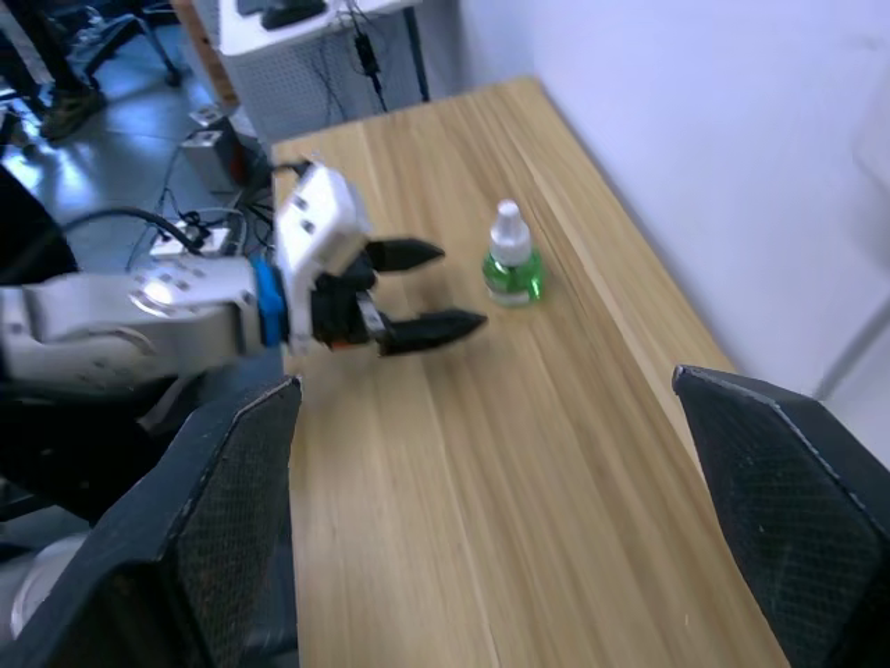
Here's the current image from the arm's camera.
The true length of the white cap, not its pixel size, is 46 millimeters.
The breadth of the bottle is about 38 millimeters.
A gripper closing on the white cap needs an opening of about 27 millimeters.
